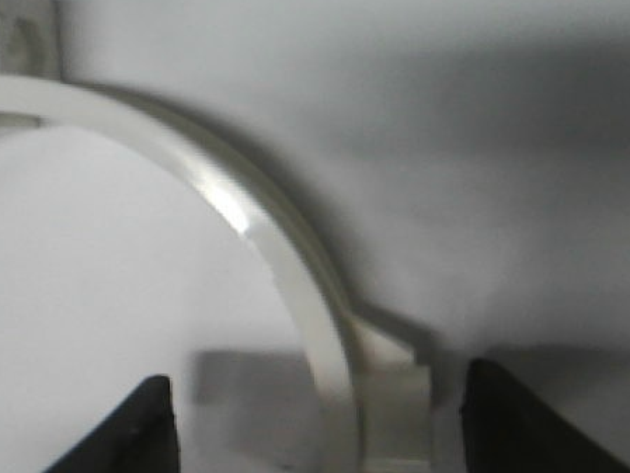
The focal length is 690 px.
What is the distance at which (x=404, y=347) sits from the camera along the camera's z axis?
0.12 meters

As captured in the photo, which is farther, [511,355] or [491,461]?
[511,355]

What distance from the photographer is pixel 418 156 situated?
12.0 centimetres

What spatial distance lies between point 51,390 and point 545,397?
95 mm

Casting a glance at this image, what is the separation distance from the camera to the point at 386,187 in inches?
4.80

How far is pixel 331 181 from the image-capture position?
123 millimetres

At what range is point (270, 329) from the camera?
0.13 metres

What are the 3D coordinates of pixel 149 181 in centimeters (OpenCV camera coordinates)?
(-3.1, -1.0, 13.1)

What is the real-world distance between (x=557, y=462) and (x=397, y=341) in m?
0.04

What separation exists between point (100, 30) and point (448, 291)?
79mm

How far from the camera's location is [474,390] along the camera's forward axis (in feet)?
0.35

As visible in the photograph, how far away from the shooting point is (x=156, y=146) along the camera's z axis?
112 millimetres

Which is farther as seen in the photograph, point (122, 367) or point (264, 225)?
point (122, 367)

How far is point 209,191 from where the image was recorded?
0.365 feet

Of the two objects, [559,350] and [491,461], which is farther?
[559,350]

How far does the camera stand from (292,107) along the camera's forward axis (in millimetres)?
122

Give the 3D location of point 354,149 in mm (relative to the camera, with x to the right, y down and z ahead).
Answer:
(7, -15, 122)

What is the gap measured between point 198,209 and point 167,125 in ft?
0.07

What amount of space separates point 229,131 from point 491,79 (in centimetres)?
4.7

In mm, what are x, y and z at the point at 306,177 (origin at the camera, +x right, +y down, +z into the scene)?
(-2, -11, 124)
